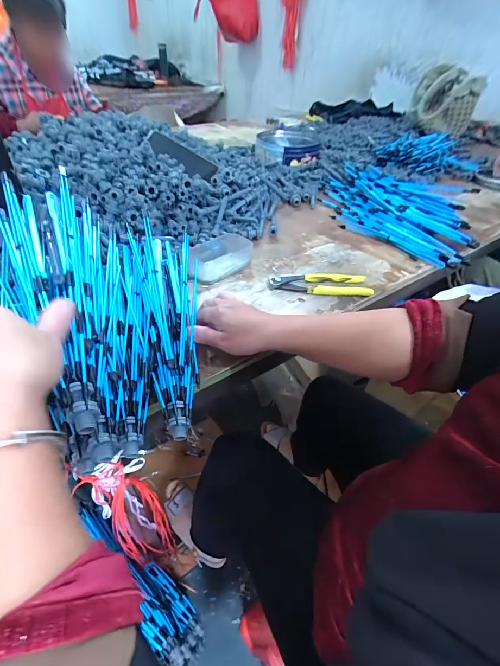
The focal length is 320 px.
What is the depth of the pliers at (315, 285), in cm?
51.2
